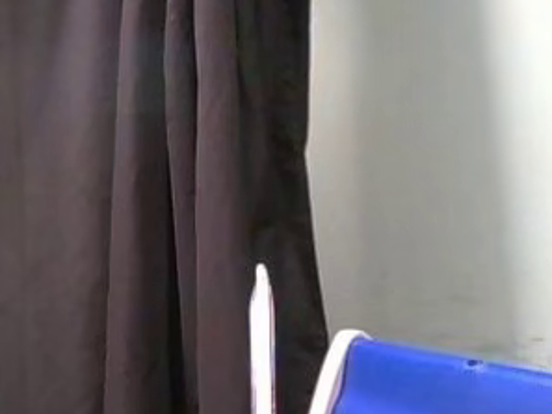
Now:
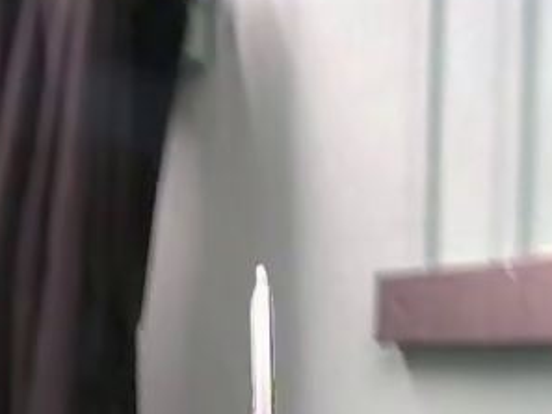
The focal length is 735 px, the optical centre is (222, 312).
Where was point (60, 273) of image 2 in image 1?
[212, 83]
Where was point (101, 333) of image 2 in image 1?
[264, 152]
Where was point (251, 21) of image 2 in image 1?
out of view
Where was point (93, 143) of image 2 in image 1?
out of view
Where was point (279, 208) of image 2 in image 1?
out of view
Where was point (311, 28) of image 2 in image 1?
out of view
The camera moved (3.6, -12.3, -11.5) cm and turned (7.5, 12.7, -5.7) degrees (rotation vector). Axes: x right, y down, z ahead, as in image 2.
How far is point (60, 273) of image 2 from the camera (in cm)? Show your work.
In image 1: (212, 83)
Lens distortion: small
Corrected for the turn = (212, 83) rotated by (-7.5, -12.7, 5.7) degrees = (67, 173)
Disparity in y = 173 − 273 = -100 px
Pixels from centre = 173 − 312 = -139 px
Depth = (focal length × move down − pixels from centre × move ahead) / disparity = (735 × (-12.3) − (-139) × (-11.5)) / (-100) = (-9040.5 − 1598.5) / (-100) = -10639 / (-100) = 106.4 cm
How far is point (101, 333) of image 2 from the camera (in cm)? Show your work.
In image 1: (264, 152)
Lens distortion: small
Corrected for the turn = (264, 152) rotated by (-7.5, -12.7, 5.7) degrees = (112, 246)
Disparity in y = 246 − 333 = -87 px
Pixels from centre = 246 − 312 = -66 px
Depth = (focal length × move down − pixels from centre × move ahead) / disparity = (735 × (-12.3) − (-66) × (-11.5)) / (-87) = (-9040.5 − 759) / (-87) = -9799.5 / (-87) = 112.6 cm
